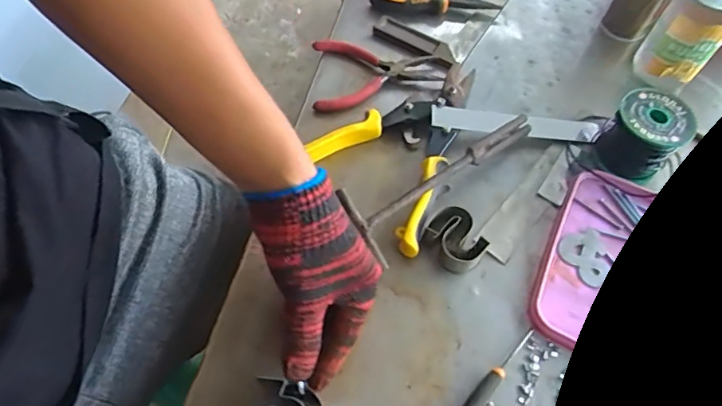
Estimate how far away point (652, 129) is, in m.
0.469
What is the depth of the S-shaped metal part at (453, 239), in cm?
45.3
